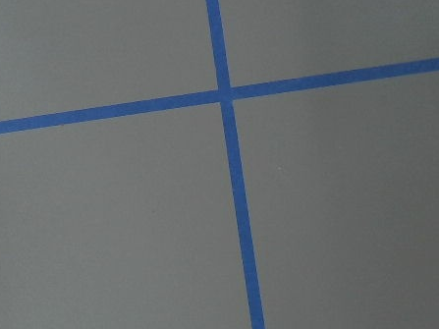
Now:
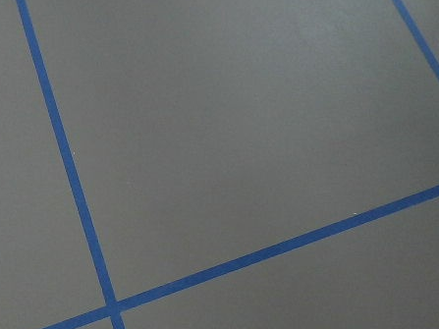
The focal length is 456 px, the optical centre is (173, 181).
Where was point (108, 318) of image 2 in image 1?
[218, 104]
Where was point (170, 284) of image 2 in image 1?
[295, 79]
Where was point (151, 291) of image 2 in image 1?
[272, 83]
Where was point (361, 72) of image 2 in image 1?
out of view
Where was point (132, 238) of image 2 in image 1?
[261, 18]
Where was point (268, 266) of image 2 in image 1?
[416, 82]
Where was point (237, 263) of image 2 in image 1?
[379, 71]
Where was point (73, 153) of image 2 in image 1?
out of view
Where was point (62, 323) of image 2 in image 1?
[166, 99]
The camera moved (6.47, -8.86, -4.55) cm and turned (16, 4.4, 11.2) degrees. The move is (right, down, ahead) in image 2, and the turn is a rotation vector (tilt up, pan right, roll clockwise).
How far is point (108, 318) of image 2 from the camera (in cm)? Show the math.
Match in image 1: (218, 104)
Lens distortion: small
Without the rotation = (218, 104) rotated by (-16, -4.4, -11.2) degrees = (179, 228)
Disparity in y = 228 - 318 = -90 px
Pixels from centre = 228 - 181 = 47 px
Depth = (focal length * move down - pixels from centre * move ahead) / disparity = (456 * (-8.86) - 47 * (-4.55)) / (-90) = (-4040.16 - (-213.85)) / (-90) = -3826.31 / (-90) = 42.5 cm
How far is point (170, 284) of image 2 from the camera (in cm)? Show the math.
Match in image 1: (295, 79)
Lens distortion: small
Without the rotation = (295, 79) rotated by (-16, -4.4, -11.2) degrees = (246, 191)
Disparity in y = 191 - 284 = -93 px
Pixels from centre = 191 - 181 = 10 px
Depth = (focal length * move down - pixels from centre * move ahead) / disparity = (456 * (-8.86) - 10 * (-4.55)) / (-93) = (-4040.16 - (-45.5)) / (-93) = -3994.66 / (-93) = 43.0 cm
